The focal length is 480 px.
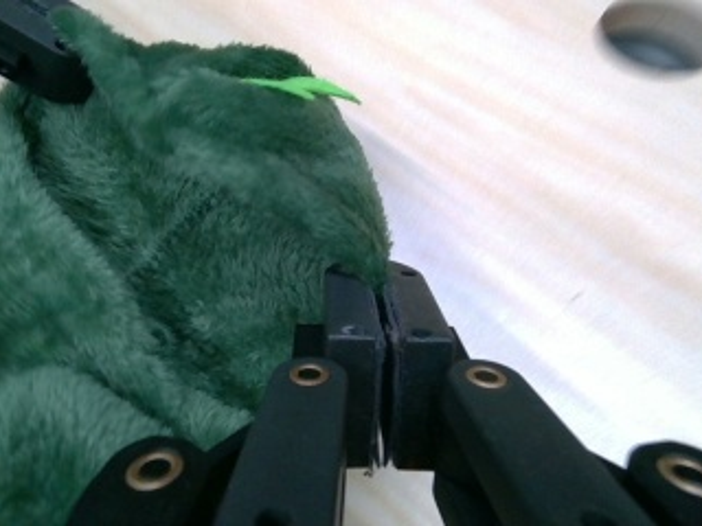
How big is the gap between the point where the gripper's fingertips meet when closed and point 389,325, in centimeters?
2.8

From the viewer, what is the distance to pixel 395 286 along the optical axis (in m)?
0.097

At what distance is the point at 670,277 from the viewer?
16.0 cm

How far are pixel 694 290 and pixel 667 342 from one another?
0.070 feet

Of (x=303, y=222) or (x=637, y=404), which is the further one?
(x=637, y=404)

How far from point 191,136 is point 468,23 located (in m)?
0.163

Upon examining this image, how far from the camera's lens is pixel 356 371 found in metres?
0.077

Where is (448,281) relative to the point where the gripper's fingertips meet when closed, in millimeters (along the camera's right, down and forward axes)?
(31, 0, 50)

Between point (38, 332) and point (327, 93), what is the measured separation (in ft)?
0.346

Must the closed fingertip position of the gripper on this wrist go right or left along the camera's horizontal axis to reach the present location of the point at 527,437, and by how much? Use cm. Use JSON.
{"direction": "right", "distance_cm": 1.9}

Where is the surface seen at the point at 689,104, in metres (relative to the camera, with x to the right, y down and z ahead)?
(0.131, -0.061, 0.191)

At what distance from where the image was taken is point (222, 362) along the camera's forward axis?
0.435 feet

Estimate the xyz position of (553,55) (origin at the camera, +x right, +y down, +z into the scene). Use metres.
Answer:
(0.086, -0.088, 0.206)

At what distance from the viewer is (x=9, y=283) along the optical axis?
12.8cm

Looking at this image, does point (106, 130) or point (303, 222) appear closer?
point (303, 222)

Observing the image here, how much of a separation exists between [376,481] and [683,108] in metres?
0.180

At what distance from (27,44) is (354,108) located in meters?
0.117

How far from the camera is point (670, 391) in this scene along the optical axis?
14.4 cm

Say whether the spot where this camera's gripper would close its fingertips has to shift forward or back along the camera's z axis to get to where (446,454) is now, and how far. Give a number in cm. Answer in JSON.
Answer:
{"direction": "back", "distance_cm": 3.9}

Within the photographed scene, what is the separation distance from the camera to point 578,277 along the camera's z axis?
0.162m

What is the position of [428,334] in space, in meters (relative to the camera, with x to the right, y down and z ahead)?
(0.012, 0.011, 0.078)

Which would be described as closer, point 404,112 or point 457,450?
point 457,450

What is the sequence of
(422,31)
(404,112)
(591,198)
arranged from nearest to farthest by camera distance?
1. (591,198)
2. (404,112)
3. (422,31)

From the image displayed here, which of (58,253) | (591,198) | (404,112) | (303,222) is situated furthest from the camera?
(404,112)

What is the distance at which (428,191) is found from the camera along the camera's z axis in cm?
17.9

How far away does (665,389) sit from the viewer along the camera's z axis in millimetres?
145

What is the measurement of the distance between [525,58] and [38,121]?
0.615ft
